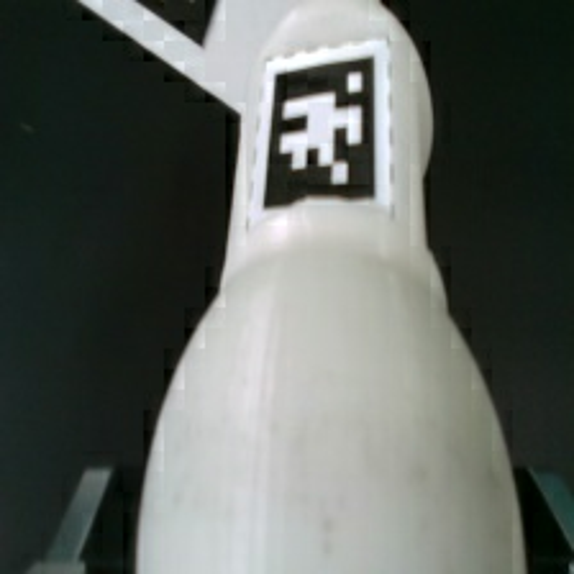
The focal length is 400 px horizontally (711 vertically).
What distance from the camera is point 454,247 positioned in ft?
0.552

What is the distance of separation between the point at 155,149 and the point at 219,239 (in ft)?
0.110

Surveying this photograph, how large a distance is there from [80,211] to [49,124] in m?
0.026

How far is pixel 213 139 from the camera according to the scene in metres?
0.165

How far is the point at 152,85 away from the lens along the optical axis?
167 mm

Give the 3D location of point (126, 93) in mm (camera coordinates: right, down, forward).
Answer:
(-67, -43, 165)

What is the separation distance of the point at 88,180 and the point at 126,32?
42 millimetres

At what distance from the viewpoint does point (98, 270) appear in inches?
5.81

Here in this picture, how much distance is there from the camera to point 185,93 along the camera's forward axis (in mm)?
169

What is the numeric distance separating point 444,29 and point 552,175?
6.1 centimetres

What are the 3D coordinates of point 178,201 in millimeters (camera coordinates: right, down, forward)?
(-44, -18, 157)

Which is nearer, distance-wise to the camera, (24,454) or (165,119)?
(24,454)

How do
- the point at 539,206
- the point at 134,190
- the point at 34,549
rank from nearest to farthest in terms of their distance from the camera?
the point at 34,549 < the point at 134,190 < the point at 539,206

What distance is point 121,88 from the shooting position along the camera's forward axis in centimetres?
16.5

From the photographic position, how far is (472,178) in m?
0.177

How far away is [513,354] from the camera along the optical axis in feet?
0.528

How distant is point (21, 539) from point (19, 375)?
0.030 meters

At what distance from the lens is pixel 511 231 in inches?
6.81

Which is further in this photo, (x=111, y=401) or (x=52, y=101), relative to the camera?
(x=52, y=101)

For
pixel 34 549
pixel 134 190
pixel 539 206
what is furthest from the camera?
pixel 539 206

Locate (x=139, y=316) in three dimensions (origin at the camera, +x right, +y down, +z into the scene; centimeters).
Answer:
(-5.4, 0.7, 14.6)
